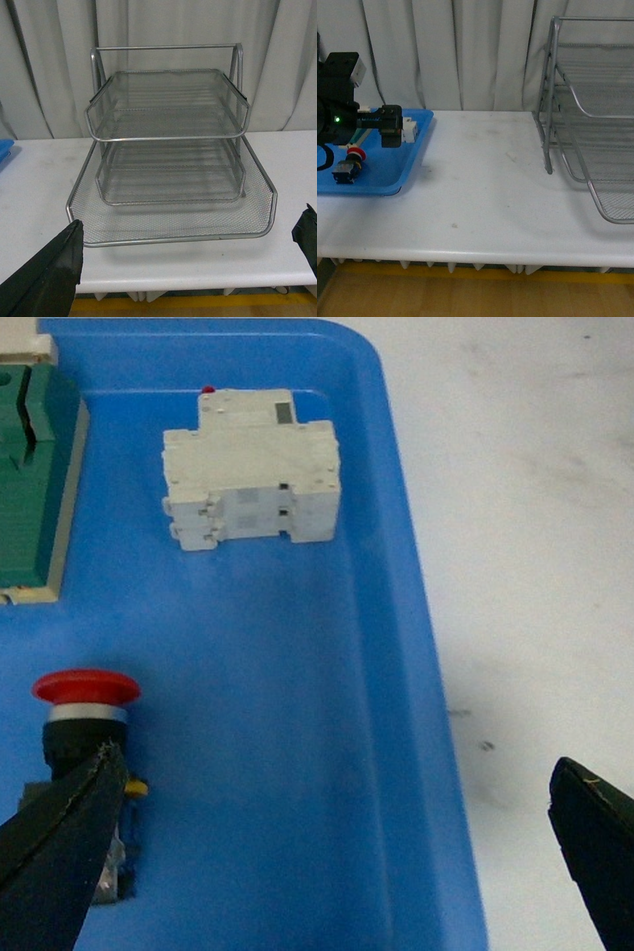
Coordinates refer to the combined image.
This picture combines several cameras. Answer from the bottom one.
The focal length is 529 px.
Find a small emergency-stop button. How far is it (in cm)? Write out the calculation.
Pixel: (87, 691)
Opposite edges: (33, 685), (139, 688)
Apparent size = √((139 - 33)² + (688 - 685)²) = 106 px
Actual size ≈ 3.6 cm
Depth = focal length · actual size / apparent size = 529 · 3.6 / 106 = 18.0 cm
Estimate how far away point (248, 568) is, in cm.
24.8
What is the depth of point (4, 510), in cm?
22.0
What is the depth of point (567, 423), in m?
0.305
